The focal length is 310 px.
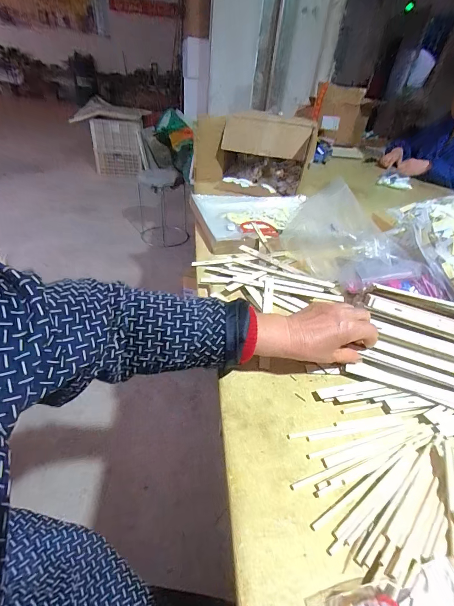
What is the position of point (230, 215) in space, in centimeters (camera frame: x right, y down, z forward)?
(1.0, -24.5, 85.4)

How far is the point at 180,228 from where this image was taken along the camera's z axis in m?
2.274

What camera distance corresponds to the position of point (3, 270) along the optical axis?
237 millimetres

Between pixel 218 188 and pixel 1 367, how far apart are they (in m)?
0.958

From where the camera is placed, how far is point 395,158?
1.505 meters

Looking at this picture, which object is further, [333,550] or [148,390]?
[148,390]

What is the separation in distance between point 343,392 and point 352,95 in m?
1.921

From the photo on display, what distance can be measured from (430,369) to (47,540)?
533 mm

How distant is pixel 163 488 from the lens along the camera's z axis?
961mm

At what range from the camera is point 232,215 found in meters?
0.854

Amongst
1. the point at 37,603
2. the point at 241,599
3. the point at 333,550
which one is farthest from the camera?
the point at 37,603

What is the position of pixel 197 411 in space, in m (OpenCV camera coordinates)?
(-0.113, 0.418, 1.178)

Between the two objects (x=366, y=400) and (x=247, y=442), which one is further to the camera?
(x=366, y=400)

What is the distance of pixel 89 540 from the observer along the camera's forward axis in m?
0.399

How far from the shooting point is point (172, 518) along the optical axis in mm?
884

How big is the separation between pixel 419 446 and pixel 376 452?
0.053 meters

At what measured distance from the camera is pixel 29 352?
218 mm

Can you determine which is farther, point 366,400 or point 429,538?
point 366,400

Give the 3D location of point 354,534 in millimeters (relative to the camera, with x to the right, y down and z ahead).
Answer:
(116, 209, 277)

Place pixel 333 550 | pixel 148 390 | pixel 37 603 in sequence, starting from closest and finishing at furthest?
pixel 333 550
pixel 37 603
pixel 148 390

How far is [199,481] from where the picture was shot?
979 mm

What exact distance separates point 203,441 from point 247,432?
0.823 meters

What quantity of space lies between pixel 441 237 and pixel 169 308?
0.461m
